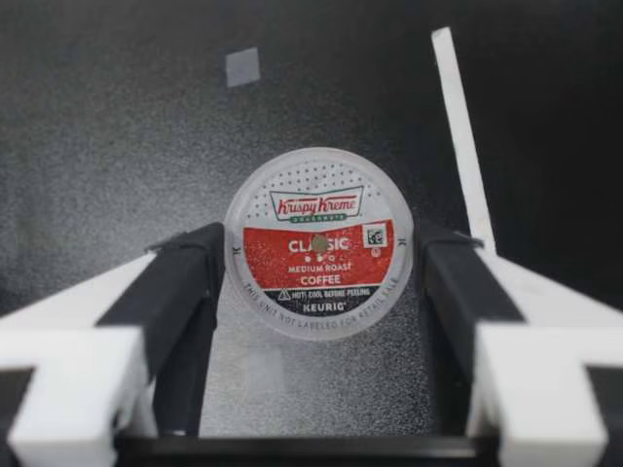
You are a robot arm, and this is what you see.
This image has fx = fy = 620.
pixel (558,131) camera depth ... 27.6 cm
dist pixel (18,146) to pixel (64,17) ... 9.0 cm
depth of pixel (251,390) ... 27.8 cm
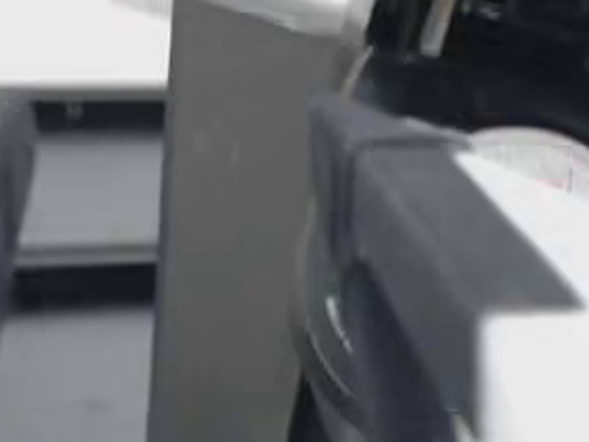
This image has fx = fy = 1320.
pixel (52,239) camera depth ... 70.1 cm
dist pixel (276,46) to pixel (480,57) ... 7.2 cm
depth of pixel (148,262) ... 69.1 cm
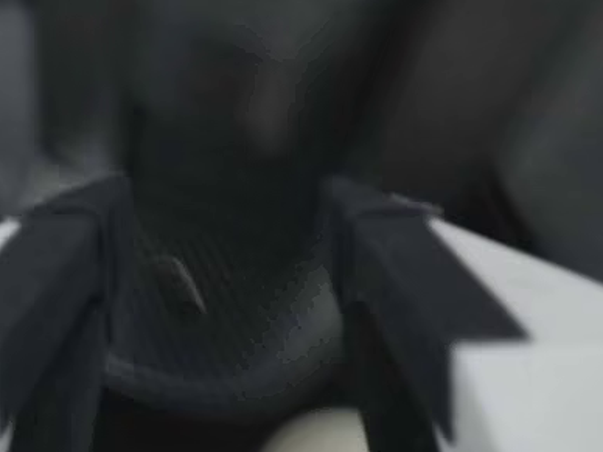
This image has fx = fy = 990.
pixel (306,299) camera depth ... 50.2 cm
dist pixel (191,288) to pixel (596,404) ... 43.3 cm
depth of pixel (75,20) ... 43.4 cm
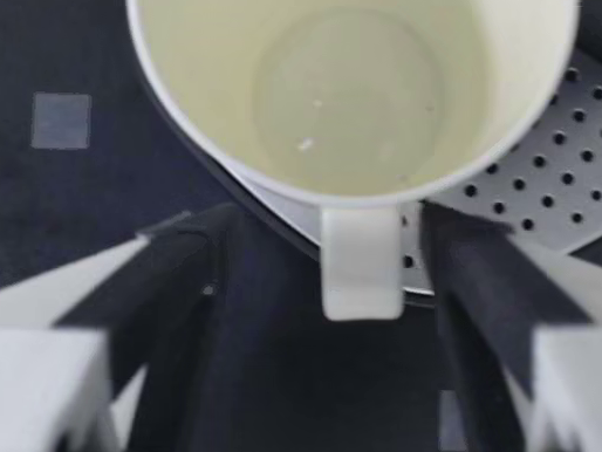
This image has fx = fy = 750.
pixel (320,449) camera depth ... 24.2 cm
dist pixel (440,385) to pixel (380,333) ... 2.6 cm
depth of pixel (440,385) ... 24.2 cm
